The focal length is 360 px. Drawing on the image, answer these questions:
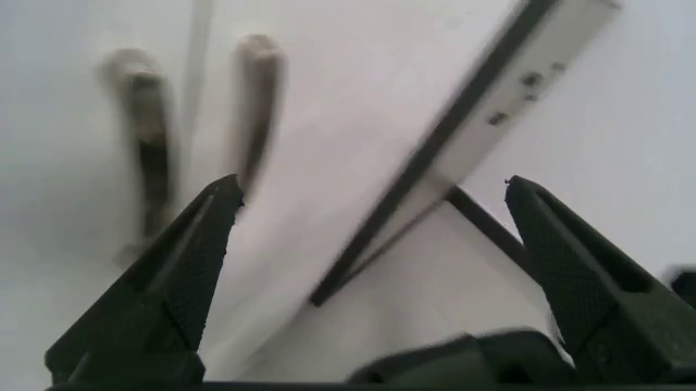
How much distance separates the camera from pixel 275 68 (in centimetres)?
19.4

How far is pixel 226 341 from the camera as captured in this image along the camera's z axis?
1.342 feet

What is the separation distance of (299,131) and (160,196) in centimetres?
10.8

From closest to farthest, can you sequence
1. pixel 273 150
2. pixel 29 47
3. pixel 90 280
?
pixel 29 47
pixel 90 280
pixel 273 150

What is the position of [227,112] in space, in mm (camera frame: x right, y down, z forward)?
(-61, -44, 185)

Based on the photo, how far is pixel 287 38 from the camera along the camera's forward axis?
0.192 metres

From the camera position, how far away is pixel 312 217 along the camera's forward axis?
36.6cm

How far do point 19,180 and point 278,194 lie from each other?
0.562 ft

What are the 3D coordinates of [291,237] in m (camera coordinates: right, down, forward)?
(-0.053, 0.040, 0.352)

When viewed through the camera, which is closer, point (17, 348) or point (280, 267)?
point (17, 348)

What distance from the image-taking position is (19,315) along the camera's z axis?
0.148 m

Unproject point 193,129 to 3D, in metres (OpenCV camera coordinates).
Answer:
(-0.074, -0.033, 0.172)

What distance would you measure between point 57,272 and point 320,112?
0.573ft

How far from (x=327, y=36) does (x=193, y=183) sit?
11.6 centimetres

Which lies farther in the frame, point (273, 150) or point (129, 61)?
point (273, 150)

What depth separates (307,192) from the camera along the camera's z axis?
321mm

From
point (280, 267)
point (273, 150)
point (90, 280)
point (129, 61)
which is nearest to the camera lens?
point (129, 61)

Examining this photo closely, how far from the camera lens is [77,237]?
150mm

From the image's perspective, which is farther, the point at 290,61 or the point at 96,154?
the point at 290,61

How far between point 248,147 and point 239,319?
249 mm

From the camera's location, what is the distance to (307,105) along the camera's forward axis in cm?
24.0

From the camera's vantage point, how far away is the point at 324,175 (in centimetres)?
32.8
